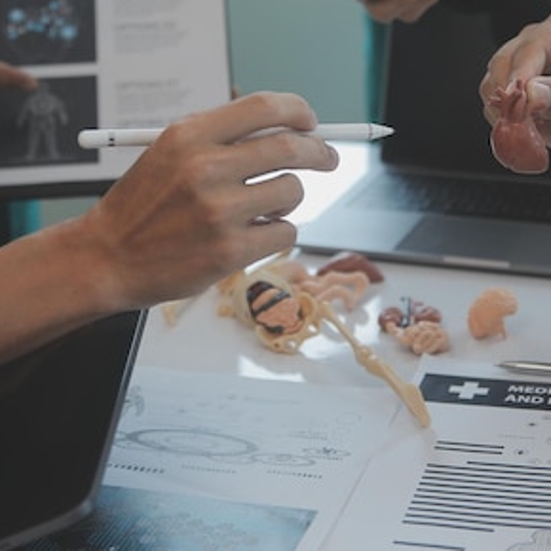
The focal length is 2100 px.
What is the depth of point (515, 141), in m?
1.311
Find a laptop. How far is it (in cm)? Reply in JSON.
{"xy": [451, 126], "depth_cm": 173.8}
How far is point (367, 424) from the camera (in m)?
1.312
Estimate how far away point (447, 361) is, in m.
1.388
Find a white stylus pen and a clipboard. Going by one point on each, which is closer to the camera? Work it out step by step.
White stylus pen: pixel (154, 133), depth ≈ 124.4 cm
Clipboard: pixel (88, 21), depth ≈ 166.0 cm
Compare the depths: 124.4 < 166.0
Closer: white stylus pen
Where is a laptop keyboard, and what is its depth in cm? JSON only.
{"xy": [494, 200], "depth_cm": 166.3}
